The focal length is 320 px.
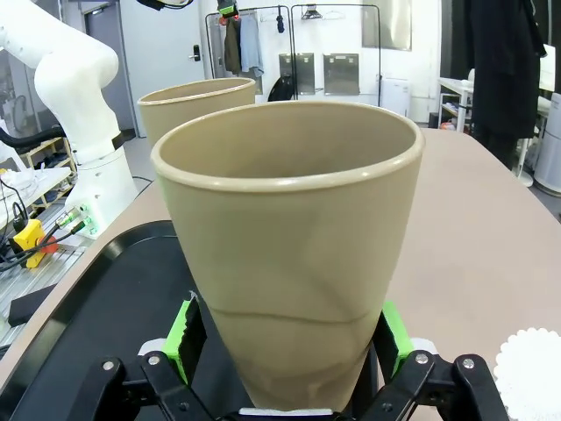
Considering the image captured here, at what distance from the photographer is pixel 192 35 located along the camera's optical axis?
329.0cm

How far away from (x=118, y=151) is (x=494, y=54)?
6.185ft

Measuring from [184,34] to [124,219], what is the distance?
3824mm

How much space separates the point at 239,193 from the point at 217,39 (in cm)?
400.7

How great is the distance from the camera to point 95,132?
0.504 m

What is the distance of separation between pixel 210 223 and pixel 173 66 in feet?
13.705

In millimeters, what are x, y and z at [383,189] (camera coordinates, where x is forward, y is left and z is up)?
(65, -21, 7)

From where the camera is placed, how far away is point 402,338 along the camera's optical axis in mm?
102

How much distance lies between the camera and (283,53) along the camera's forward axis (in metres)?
3.386

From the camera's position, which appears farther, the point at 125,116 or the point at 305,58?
the point at 125,116

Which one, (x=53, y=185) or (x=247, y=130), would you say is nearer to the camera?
(x=247, y=130)

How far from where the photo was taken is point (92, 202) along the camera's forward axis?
556 millimetres

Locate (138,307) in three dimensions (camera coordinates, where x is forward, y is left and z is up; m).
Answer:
(0.246, 0.122, -0.072)

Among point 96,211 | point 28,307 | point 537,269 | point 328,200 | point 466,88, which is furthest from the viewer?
point 466,88

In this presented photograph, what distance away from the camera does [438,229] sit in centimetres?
31.8

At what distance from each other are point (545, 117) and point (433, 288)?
310.2 cm

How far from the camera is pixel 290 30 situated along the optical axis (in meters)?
3.201

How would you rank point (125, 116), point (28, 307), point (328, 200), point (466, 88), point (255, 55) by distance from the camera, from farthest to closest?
1. point (125, 116)
2. point (255, 55)
3. point (466, 88)
4. point (28, 307)
5. point (328, 200)

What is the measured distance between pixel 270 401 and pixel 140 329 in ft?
0.485

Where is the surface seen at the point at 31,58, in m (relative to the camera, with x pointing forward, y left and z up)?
(0.392, 0.458, 0.300)

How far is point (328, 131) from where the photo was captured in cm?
11.9

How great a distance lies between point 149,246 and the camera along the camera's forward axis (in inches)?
12.67

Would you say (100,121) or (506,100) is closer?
(100,121)
